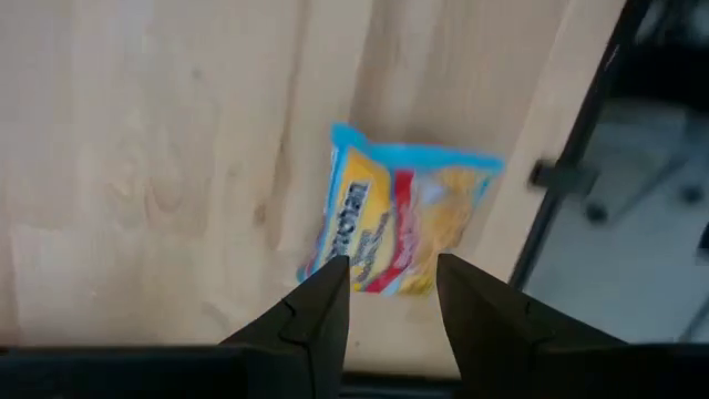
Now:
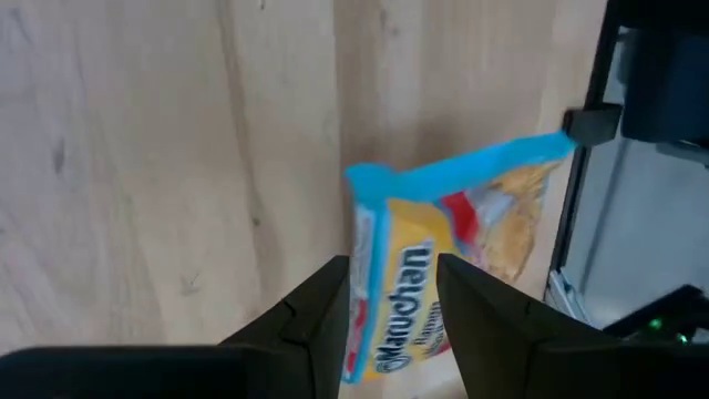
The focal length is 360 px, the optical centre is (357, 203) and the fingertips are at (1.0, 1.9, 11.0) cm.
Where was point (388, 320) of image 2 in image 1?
[335, 234]
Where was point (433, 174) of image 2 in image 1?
[394, 146]
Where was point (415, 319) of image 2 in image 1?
[352, 239]
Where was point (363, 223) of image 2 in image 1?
[332, 156]
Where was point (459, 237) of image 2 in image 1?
[395, 193]
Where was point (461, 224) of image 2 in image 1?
[399, 186]
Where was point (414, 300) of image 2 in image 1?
[353, 223]
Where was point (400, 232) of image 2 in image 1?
[351, 169]
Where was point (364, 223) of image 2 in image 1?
[333, 156]
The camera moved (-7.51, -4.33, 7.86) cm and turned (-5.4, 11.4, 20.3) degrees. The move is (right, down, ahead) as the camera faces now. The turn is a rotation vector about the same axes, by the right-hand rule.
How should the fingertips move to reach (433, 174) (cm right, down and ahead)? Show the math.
Same point in image 1: (394, 146)
Lens distortion: small
Corrected for the turn = (394, 146) rotated by (5.4, -11.4, -20.3) degrees = (295, 114)
Parallax in x = 295 - 433 = -138 px
Pixels from centre = 295 - 357 = -62 px
Depth = (focal length * move right - pixels from centre * move ahead) / parallax = (360 * (-7.51) - (-62) * 7.86) / (-138) = (-2703.6 - (-487.32)) / (-138) = -2216.28 / (-138) = 16.1 cm
Right of the camera = (x - centre x) * depth / focal length = (433 - 357) * 16.1 / 360 = 3.4 cm
Down from the camera = (y - centre y) * depth / focal length = (174 - 203) * 16.1 / 360 = -1.3 cm
Offset = (right, down, depth) - fingertips = (3.4, -1.3, 16.1) - (1.0, 1.9, 11.0) = (2.4, -3.2, 5.1) cm
Would closing now pinch that exact spot? no
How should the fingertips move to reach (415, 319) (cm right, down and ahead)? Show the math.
Same point in image 1: (352, 239)
Lens distortion: small
Corrected for the turn = (352, 239) rotated by (5.4, -11.4, -20.3) degrees = (288, 218)
Parallax in x = 288 - 415 = -127 px
Pixels from centre = 288 - 357 = -69 px
Depth = (focal length * move right - pixels from centre * move ahead) / parallax = (360 * (-7.51) - (-69) * 7.86) / (-127) = (-2703.6 - (-542.34)) / (-127) = -2161.26 / (-127) = 17.0 cm
Right of the camera = (x - centre x) * depth / focal length = (415 - 357) * 17.0 / 360 = 2.7 cm
Down from the camera = (y - centre y) * depth / focal length = (319 - 203) * 17.0 / 360 = 5.5 cm
Offset = (right, down, depth) - fingertips = (2.7, 5.5, 17.0) - (1.0, 1.9, 11.0) = (1.7, 3.6, 6.0) cm
Would closing now pinch that exact spot? no
